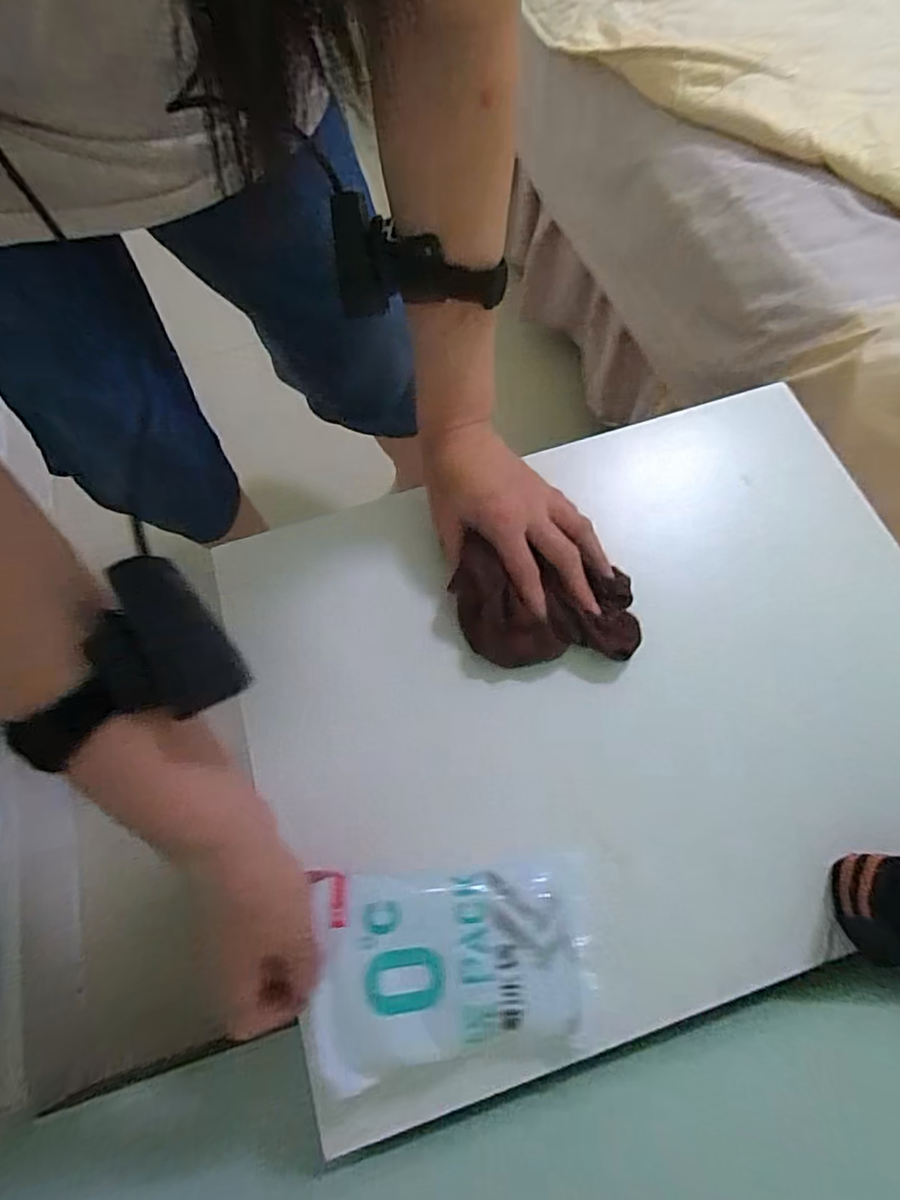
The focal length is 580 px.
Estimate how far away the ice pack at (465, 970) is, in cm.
32.7
